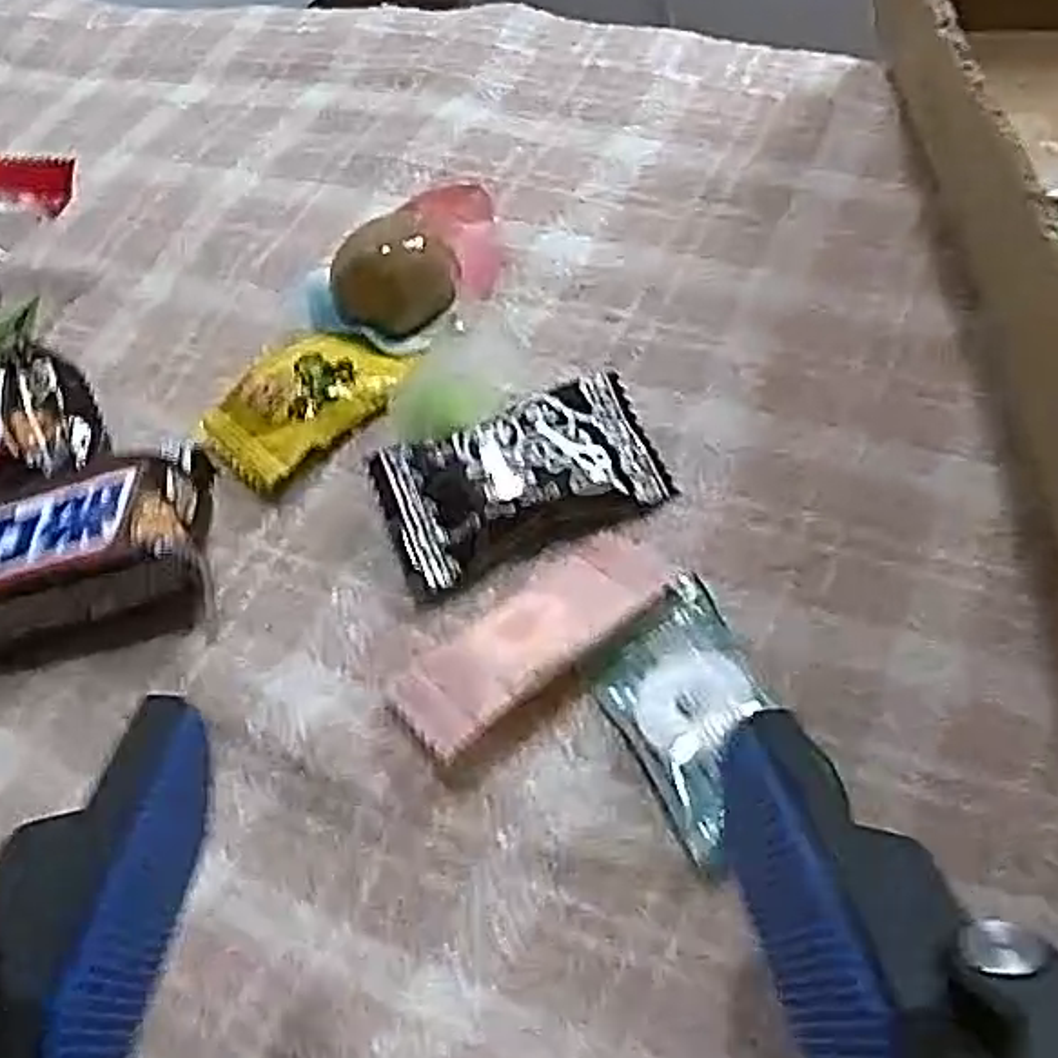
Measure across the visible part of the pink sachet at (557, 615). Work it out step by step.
Actual size: about 5.1 cm
Endpoints: (410, 729), (646, 548)
Size in the image = sqrt((646 - 410)^2 + (729 - 548)^2) = 297 px
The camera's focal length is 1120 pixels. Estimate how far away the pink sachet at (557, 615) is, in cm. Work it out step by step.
Distance = focal length * actual size / size in the image = 1120 * 5.1 / 297 = 19.2 cm
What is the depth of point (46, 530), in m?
0.20
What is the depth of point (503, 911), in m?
0.16
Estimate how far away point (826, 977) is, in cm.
8.1
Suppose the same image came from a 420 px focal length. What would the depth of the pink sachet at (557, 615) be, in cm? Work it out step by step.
Distance = focal length * actual size / size in the image = 420 * 5.1 / 297 = 7.2 cm
